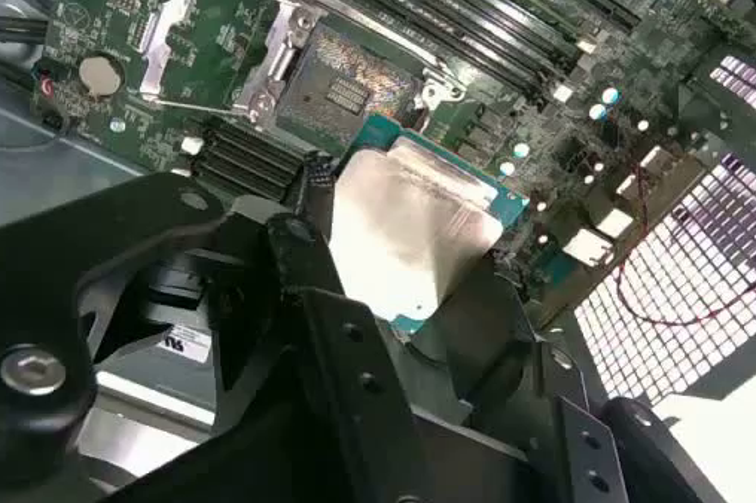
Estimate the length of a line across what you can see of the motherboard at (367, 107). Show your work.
Physical size ≈ 33.2 cm
Edge pixels: (36, 107), (679, 107)
Apparent size = 679 - 36 = 643 px
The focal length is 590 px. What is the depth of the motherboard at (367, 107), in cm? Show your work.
Distance from the camera = focal length · physical size / apparent size = 590 · 33.2 / 643 = 30.5 cm
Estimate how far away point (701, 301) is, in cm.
25.3
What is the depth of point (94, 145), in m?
0.319
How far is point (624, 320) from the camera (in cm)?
29.1
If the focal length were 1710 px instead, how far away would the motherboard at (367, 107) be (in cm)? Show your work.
Distance from the camera = focal length · physical size / apparent size = 1710 · 33.2 / 643 = 88.3 cm
